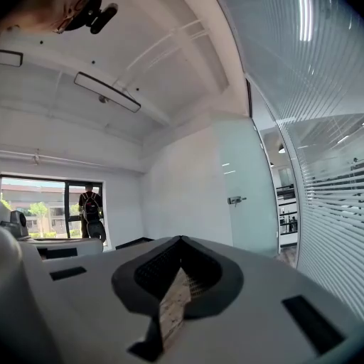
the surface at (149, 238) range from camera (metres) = 2.80
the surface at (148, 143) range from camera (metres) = 3.16
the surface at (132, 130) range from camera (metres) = 2.84
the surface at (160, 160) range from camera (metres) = 2.73
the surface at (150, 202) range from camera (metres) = 2.84
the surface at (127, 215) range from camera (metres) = 2.66
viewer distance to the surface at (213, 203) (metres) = 1.93
